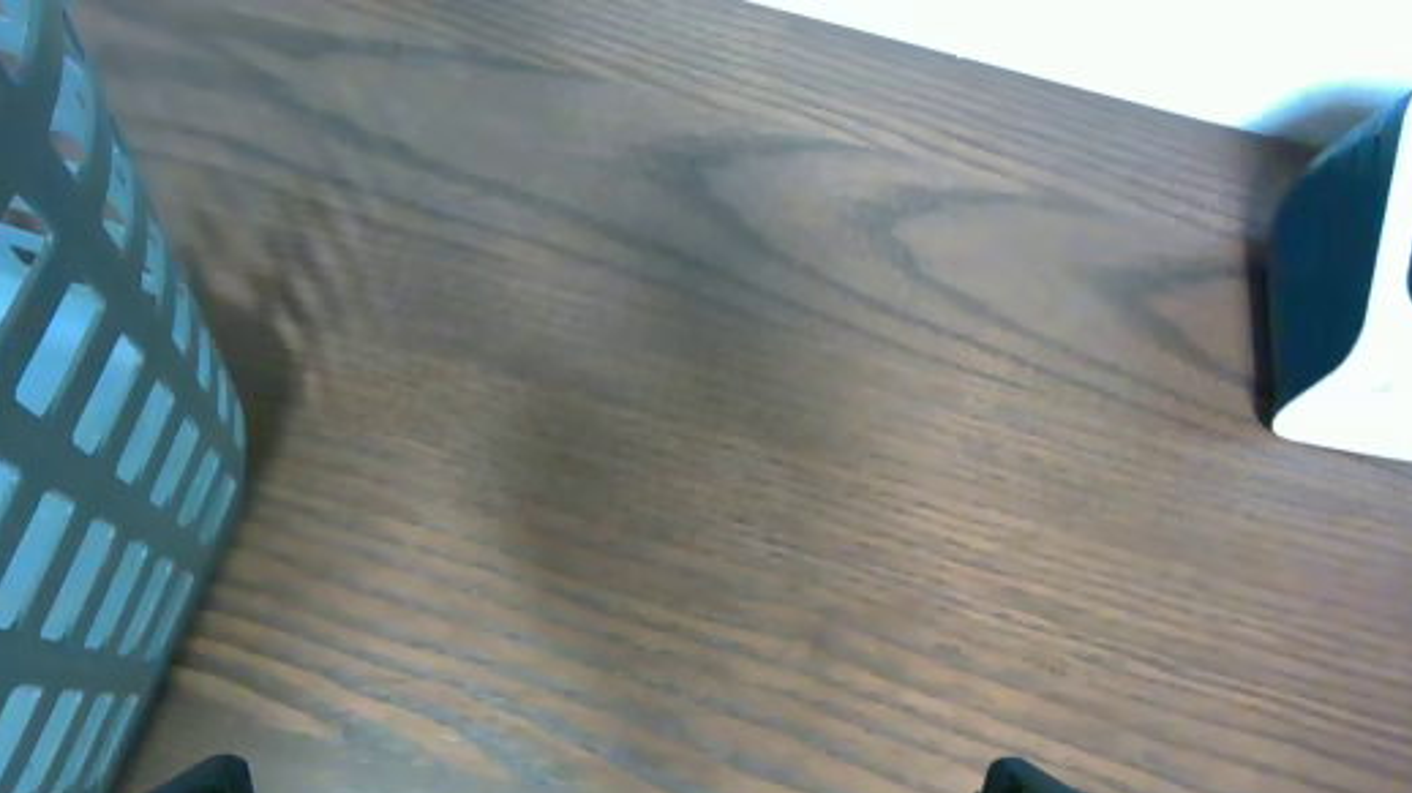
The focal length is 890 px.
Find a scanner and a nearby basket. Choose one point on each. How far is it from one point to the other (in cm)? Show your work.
Scanner: at (1399, 301), depth: about 31.1 cm
Nearby basket: at (132, 246), depth: about 17.3 cm
Offset in the image plane: about 37.4 cm
Depth offset = 31.1 - 17.3 = 13.8 cm
Total distance = sqrt(offset in the image plane^2 + depth offset^2) = sqrt(37.4^2 + 13.8^2) = 39.9 cm
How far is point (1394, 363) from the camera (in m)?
0.315
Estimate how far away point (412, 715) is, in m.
0.302
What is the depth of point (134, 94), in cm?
36.3
